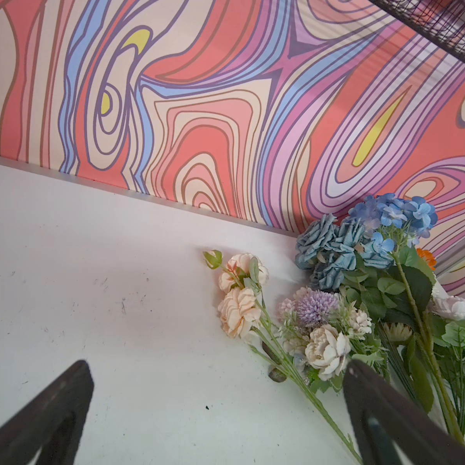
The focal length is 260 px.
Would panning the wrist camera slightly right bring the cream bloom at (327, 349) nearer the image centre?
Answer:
yes
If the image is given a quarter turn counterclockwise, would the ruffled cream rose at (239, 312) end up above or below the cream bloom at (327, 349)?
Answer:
below
